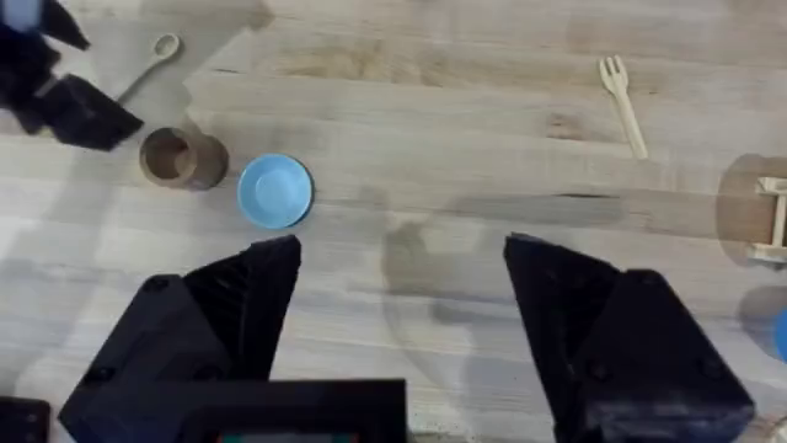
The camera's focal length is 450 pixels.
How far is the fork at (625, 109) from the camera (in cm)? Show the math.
Real size ≈ 11.4 cm
Edge pixels: (608, 57), (642, 159)
Size in the image = √((642 - 608)² + (159 - 57)²) = 108 px
Depth = focal length · real size / size in the image = 450 · 11.4 / 108 = 47.5 cm
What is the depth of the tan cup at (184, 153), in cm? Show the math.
Real size ≈ 5.3 cm
Edge pixels: (177, 187), (189, 133)
Size in the image = √((189 - 177)² + (187 - 133)²) = 55 px
Depth = focal length · real size / size in the image = 450 · 5.3 / 55 = 43.4 cm
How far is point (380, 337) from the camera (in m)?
0.48
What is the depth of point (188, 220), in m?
0.49
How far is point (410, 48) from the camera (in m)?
0.48
